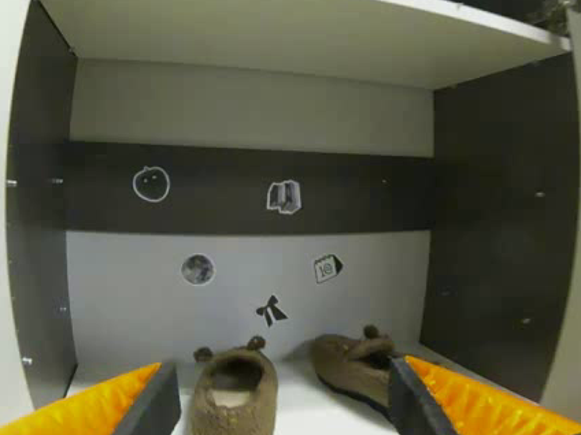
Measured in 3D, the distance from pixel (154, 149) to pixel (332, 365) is 14.2 inches.
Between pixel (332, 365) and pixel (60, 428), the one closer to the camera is pixel (60, 428).
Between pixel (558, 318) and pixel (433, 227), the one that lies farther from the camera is pixel (433, 227).
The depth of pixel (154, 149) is 19.8 inches.
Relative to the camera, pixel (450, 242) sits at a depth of 22.7 inches.
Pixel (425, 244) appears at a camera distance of 24.0 inches.
